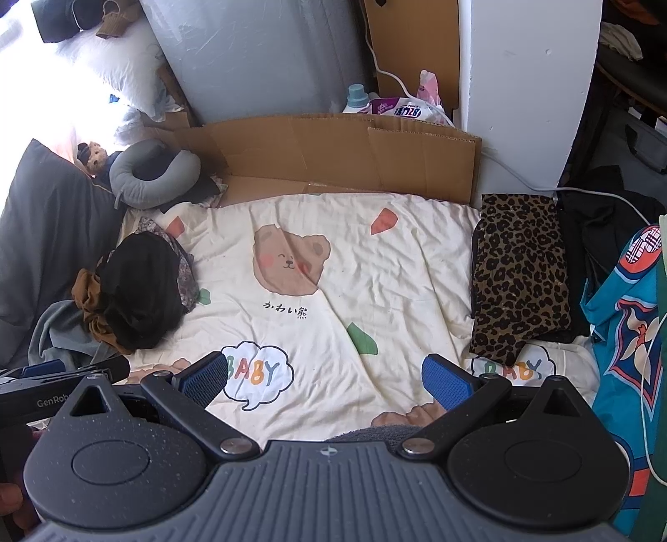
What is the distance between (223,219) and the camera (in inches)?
31.77

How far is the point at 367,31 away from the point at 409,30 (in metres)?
0.142

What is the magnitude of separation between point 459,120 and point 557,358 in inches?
25.18

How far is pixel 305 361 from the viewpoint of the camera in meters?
0.575

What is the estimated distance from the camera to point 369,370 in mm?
541

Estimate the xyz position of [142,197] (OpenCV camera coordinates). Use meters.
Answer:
(-0.534, -0.246, 0.745)

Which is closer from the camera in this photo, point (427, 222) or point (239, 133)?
point (427, 222)

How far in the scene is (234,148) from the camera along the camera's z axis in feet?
2.694

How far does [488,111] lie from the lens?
1.531 ft

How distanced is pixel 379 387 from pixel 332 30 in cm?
79.1

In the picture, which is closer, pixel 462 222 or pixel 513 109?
pixel 513 109

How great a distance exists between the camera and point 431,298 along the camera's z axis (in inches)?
22.79

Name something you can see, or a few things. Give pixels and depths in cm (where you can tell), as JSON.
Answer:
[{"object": "black garment", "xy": [139, 287], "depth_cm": 61.9}, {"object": "teal patterned cloth", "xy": [625, 333]}, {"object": "folded leopard-print garment", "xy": [521, 275], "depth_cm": 49.6}]

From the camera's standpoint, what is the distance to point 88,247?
70.0 cm

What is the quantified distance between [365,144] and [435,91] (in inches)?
8.99

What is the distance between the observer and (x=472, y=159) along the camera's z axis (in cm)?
54.1

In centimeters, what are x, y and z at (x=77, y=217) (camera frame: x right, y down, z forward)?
(-72.8, -19.4, 66.2)

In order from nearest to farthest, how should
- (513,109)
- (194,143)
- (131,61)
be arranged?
(513,109) → (131,61) → (194,143)
